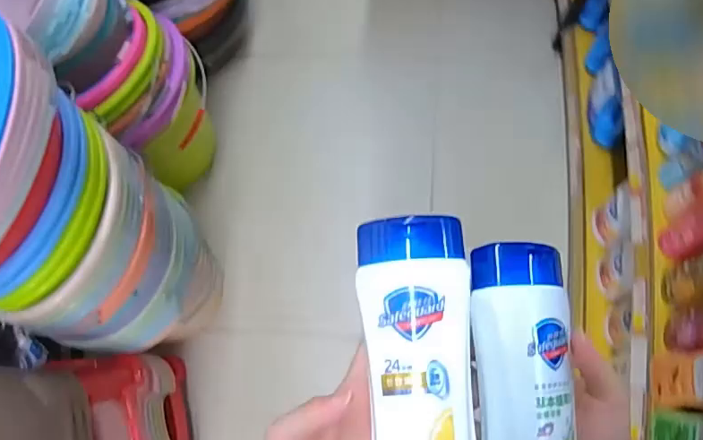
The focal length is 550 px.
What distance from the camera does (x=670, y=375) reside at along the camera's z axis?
2.323ft

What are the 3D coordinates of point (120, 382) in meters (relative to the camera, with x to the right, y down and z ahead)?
(-0.458, 0.295, 0.972)

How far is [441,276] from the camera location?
264 millimetres

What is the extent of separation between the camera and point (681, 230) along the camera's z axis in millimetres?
779

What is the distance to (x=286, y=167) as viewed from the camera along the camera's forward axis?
1.486m

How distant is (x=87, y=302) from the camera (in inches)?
30.23

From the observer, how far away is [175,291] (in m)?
0.974

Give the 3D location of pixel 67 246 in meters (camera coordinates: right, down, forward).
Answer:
(-0.373, 0.018, 0.655)

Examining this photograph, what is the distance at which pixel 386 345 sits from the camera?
0.838 ft

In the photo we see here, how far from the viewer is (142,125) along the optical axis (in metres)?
1.042

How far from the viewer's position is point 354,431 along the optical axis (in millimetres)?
269
